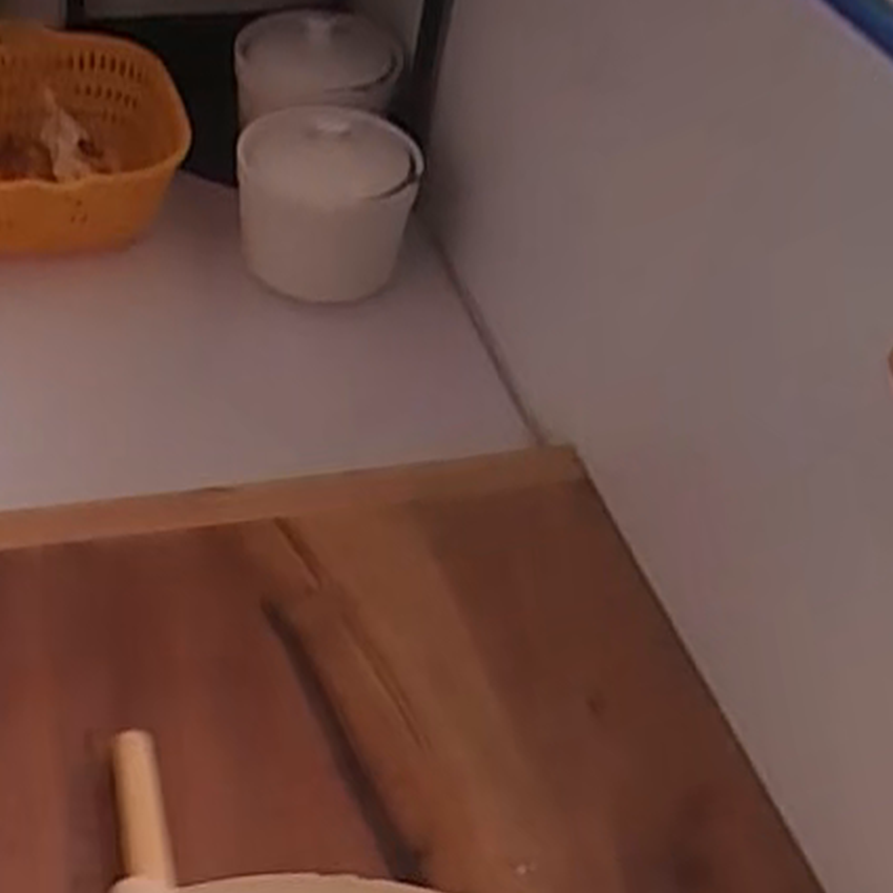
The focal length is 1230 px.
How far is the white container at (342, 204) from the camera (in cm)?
89.0
